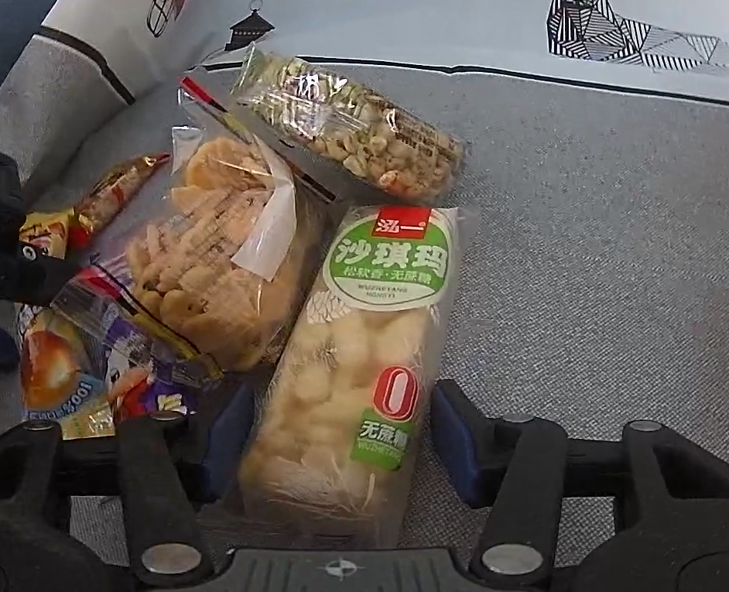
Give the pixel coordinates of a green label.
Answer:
(390, 256)

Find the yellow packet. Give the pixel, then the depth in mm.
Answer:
(55,364), 169 mm

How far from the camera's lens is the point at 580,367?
0.557 ft

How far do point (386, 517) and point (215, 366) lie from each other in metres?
0.067

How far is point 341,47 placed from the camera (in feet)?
1.047

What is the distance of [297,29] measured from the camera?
0.355 meters

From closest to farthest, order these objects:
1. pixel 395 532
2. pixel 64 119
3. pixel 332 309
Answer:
1. pixel 395 532
2. pixel 332 309
3. pixel 64 119

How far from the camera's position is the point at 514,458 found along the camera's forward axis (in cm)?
8.4

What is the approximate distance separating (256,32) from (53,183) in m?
0.191

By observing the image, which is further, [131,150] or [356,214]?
[131,150]

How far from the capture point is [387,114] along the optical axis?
17.3 cm

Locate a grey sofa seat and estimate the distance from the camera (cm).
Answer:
(620, 278), 18.8 cm

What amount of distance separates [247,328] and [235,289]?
0.012 meters

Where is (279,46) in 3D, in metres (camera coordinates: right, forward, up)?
(-0.053, 0.337, 0.156)

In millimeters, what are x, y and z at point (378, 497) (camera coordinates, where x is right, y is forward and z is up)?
(4, 135, -49)

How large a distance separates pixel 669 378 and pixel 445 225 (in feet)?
0.287

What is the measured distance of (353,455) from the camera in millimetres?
137

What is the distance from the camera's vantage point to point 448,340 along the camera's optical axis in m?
0.185

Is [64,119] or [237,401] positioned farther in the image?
[64,119]

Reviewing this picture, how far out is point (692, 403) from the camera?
15.4 centimetres
